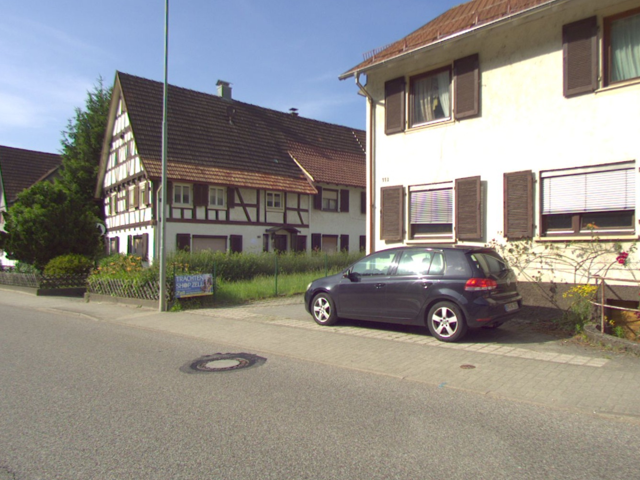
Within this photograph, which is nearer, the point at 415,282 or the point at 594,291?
the point at 415,282

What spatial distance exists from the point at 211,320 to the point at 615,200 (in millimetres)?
8200

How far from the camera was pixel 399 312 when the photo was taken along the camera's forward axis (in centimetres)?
775

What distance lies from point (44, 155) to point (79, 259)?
79.8ft

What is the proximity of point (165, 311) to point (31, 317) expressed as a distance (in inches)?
140

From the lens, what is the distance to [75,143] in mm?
29479

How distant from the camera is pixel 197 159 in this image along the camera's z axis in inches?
929

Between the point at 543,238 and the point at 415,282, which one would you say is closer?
the point at 415,282

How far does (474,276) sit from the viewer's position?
278 inches

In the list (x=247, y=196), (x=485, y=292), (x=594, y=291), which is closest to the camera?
(x=485, y=292)

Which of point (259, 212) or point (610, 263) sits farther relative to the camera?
point (259, 212)

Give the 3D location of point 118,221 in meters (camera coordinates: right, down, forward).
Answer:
(-10.70, -0.95, 25.82)

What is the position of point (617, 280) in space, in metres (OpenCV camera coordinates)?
(4.15, 0.55, 6.50)

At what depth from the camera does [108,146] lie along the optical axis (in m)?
26.9

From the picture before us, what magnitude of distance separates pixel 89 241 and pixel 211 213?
17.8 feet

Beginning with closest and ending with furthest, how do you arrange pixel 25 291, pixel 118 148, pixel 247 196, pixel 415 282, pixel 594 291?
pixel 415 282 < pixel 594 291 < pixel 25 291 < pixel 247 196 < pixel 118 148

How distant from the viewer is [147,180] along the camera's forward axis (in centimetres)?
2054

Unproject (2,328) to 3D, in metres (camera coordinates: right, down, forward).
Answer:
(-6.74, 1.84, 10.38)

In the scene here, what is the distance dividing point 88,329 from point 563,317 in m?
9.36

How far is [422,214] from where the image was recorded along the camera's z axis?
1083 cm

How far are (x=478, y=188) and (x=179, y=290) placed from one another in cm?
740

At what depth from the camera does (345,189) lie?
92.2 ft

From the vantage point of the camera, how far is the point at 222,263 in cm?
1751
